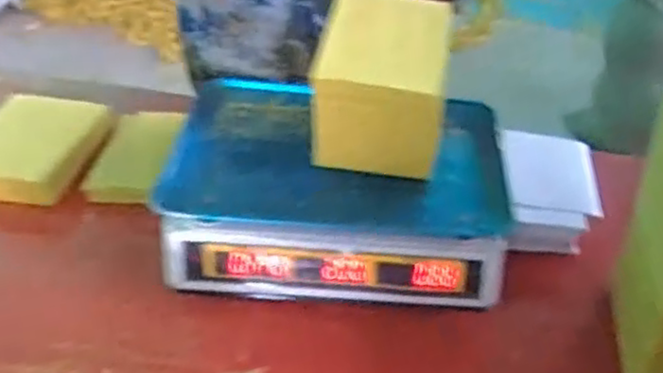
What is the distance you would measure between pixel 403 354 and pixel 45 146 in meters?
0.458

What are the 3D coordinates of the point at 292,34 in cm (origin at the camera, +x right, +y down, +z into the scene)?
(-5.2, -21.6, 102.0)

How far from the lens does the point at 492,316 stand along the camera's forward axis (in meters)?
0.653

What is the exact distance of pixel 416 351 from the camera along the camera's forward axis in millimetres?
634

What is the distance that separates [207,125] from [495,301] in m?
0.338

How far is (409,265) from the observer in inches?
25.55

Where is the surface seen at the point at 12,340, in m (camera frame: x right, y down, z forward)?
(-0.273, 0.134, 0.645)

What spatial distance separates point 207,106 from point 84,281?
0.212 meters

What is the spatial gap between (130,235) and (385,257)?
277 millimetres

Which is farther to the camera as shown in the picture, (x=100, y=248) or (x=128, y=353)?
(x=100, y=248)

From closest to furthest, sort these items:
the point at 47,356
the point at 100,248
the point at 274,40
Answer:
the point at 47,356 → the point at 100,248 → the point at 274,40

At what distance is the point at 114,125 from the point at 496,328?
526mm

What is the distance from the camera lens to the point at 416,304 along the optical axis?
67.1 cm

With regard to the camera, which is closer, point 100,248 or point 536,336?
point 536,336

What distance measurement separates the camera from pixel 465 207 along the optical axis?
661 millimetres

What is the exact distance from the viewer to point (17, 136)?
2.670ft

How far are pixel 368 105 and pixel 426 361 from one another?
9.34 inches

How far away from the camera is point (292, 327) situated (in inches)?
25.86

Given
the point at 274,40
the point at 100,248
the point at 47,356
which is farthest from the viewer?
the point at 274,40

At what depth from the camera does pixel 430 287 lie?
2.142ft

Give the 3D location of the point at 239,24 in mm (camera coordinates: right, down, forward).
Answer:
(-129, -235, 1053)

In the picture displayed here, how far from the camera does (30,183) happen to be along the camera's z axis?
0.789m

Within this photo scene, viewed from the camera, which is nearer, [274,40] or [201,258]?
[201,258]
